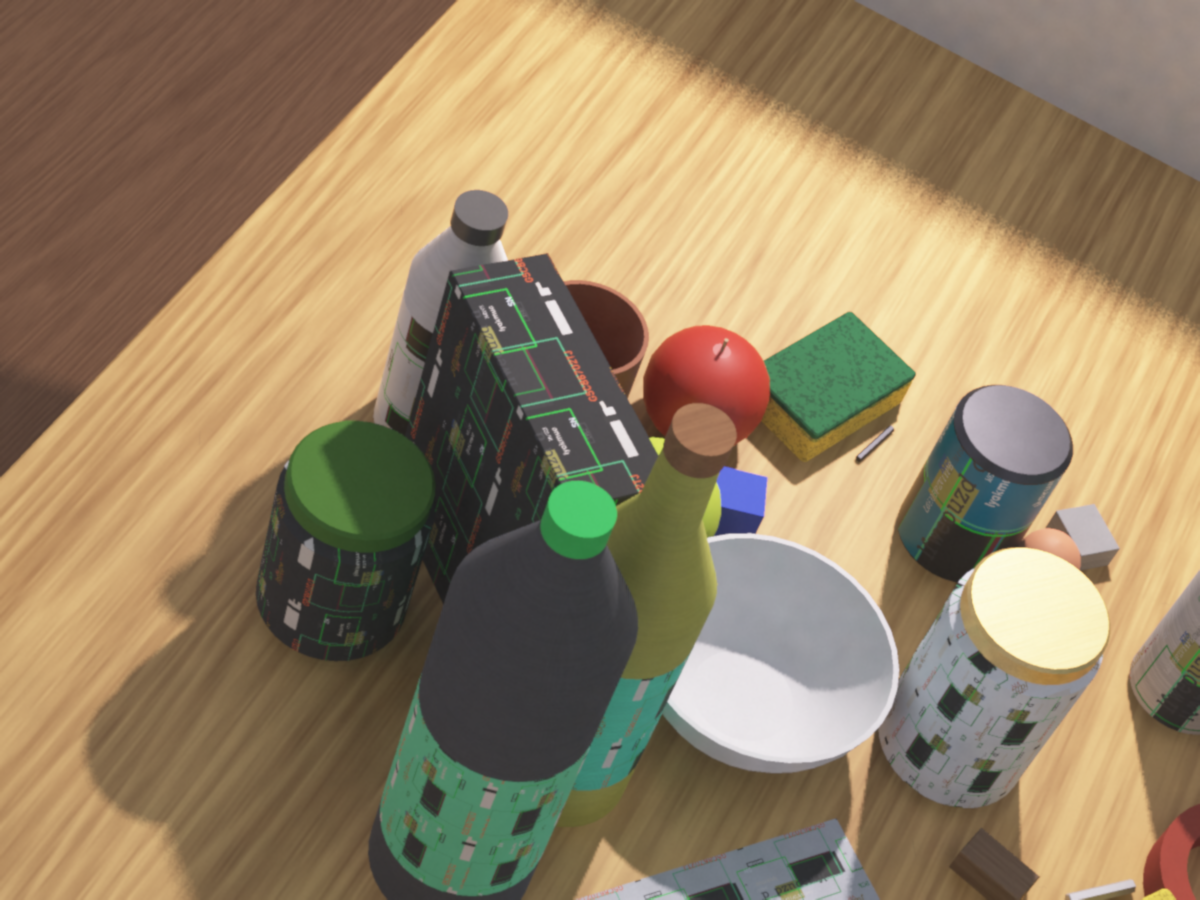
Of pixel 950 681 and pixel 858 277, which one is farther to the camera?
pixel 858 277

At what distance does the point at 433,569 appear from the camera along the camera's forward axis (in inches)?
52.14

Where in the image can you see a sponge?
[832,385]

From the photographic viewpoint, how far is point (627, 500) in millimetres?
1113

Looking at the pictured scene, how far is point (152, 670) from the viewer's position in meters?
1.252

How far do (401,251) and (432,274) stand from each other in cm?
20.7

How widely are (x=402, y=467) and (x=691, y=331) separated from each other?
256mm

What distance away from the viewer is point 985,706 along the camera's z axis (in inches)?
48.73

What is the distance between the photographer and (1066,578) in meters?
1.251

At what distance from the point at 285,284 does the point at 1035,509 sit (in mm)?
478

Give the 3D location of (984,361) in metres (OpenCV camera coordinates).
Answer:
(0.256, -0.059, 1.544)

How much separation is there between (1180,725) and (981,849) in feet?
0.572

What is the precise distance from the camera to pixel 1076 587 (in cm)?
124.9

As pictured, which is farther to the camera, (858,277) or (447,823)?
(858,277)

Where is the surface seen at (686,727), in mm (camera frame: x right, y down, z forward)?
(46, 149, 1248)

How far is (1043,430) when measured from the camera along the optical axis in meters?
1.363

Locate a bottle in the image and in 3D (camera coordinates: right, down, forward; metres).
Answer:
(506, 706), at (-0.042, 0.114, 1.033)

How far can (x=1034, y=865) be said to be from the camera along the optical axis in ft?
4.289

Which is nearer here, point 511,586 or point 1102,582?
point 511,586
